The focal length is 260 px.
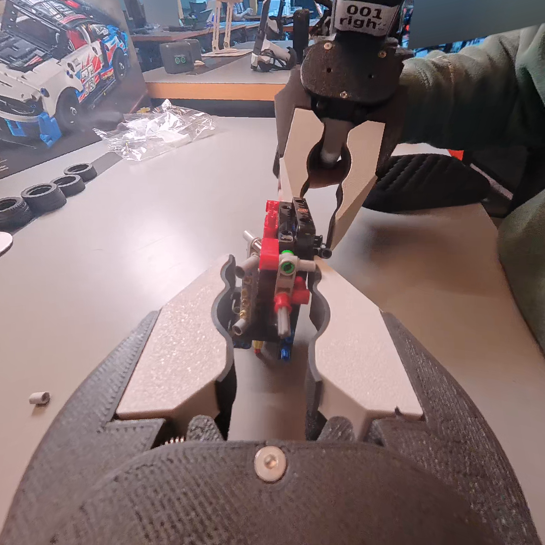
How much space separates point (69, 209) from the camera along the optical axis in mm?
363

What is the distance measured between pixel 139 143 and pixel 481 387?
23.90 inches

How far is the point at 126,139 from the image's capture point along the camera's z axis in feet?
1.737

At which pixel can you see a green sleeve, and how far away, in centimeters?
(520, 137), 32.3 centimeters

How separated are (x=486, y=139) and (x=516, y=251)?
0.167 metres

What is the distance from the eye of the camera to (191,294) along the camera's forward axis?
0.102m

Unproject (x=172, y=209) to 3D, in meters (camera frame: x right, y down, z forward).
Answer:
(-0.134, -0.083, 0.355)

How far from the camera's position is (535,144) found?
1.089 ft

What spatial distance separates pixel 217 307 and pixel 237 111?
698mm

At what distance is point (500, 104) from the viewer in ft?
0.984

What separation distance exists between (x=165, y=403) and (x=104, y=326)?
0.646ft

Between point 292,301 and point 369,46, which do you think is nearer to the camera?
point 292,301

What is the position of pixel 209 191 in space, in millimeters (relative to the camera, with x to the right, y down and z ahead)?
(-93, -116, 389)

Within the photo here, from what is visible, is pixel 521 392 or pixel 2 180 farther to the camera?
pixel 2 180

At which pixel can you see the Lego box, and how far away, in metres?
[35, 69], 0.443 metres

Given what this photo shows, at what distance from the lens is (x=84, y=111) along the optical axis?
1.714 feet

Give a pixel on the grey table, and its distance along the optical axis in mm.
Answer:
(127, 274), 267 mm

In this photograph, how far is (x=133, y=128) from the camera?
0.548m

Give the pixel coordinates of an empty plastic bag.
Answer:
[158,131]

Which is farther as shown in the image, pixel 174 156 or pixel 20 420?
pixel 174 156

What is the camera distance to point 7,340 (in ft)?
0.699
